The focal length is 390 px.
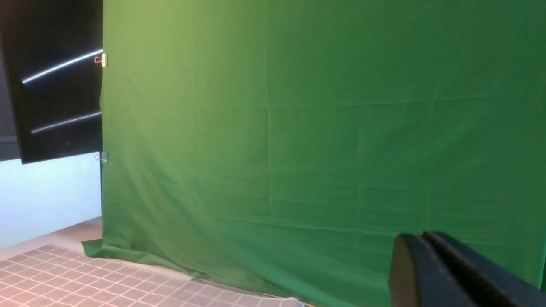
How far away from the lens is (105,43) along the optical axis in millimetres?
969

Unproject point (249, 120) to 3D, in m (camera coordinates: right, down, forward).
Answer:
(-0.067, -0.085, 0.830)

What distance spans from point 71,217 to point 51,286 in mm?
429

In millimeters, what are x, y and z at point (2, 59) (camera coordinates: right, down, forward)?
(-686, -249, 952)

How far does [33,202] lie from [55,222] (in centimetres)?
9.9

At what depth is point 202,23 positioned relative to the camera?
84.0 centimetres

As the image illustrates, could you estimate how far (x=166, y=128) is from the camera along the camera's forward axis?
36.70 inches

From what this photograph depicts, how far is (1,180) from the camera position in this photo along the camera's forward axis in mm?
1122

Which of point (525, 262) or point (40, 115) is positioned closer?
point (525, 262)

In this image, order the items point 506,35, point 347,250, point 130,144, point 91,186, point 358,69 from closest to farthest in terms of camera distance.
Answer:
point 506,35
point 358,69
point 347,250
point 130,144
point 91,186

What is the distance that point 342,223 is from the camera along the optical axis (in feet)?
2.57

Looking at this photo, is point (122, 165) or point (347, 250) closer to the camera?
point (347, 250)

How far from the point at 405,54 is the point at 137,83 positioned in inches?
24.69

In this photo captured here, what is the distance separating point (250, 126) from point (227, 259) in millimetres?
325

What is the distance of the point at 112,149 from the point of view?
1023mm

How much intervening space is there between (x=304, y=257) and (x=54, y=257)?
719 millimetres

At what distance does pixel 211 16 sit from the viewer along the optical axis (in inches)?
32.60

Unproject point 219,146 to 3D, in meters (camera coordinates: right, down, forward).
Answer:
(-0.138, -0.032, 0.874)

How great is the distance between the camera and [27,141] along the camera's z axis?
3.351ft

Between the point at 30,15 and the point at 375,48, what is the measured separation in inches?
34.35

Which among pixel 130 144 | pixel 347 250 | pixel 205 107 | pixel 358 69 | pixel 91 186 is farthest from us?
pixel 91 186

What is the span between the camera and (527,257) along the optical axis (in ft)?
2.14
